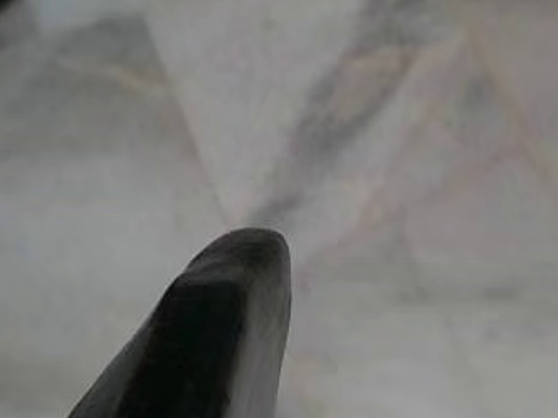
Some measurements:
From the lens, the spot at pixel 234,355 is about 64 mm away.
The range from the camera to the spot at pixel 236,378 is 64 mm.
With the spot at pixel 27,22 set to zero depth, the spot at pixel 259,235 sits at -761 mm.
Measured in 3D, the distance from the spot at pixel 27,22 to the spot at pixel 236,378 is 877 mm.
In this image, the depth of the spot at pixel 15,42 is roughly 853 mm.
